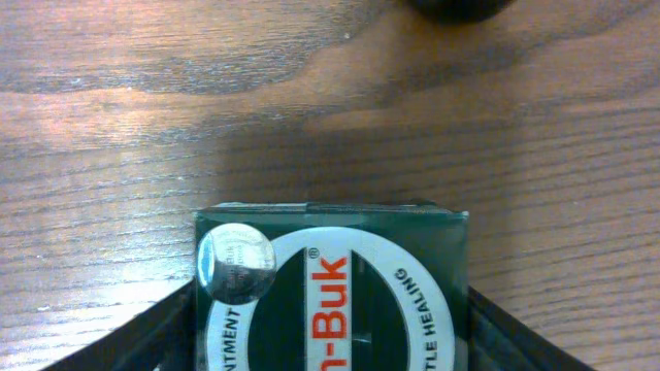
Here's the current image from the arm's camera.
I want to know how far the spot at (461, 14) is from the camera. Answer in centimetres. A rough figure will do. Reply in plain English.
The camera is separated from the spot at (461, 14) by 10 cm.

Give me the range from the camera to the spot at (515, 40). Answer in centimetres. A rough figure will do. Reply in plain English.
Seen from the camera, the spot at (515, 40) lies at a depth of 10 cm.

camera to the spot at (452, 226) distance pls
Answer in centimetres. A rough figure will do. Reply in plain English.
The image puts the spot at (452, 226) at a depth of 8 cm.

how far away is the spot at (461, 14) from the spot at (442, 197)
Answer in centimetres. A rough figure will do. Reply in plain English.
The vector from the spot at (442, 197) to the spot at (461, 14) has a length of 5 cm.

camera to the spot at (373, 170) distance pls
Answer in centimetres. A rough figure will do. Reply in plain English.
The depth of the spot at (373, 170) is 10 cm.

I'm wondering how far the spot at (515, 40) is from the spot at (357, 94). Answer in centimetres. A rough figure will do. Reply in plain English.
The distance separating the spot at (357, 94) and the spot at (515, 40) is roughly 5 cm.

